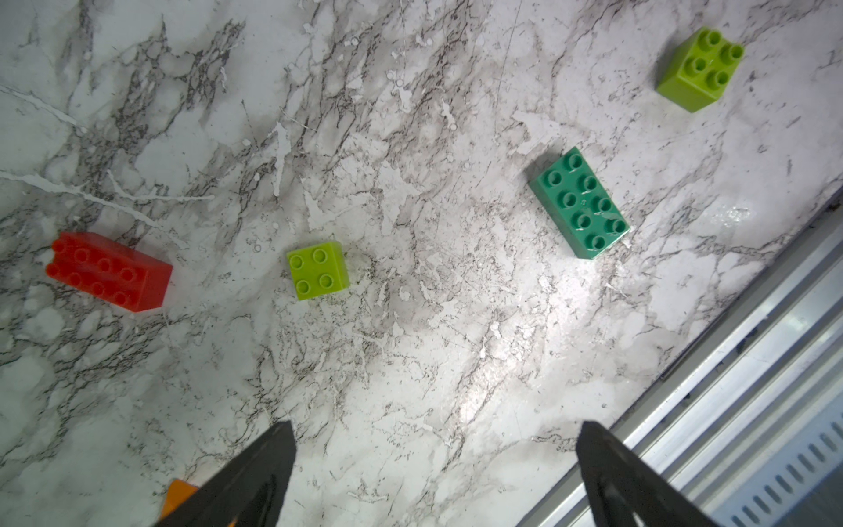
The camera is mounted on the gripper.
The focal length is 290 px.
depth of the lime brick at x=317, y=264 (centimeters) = 19
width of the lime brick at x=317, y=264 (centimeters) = 3
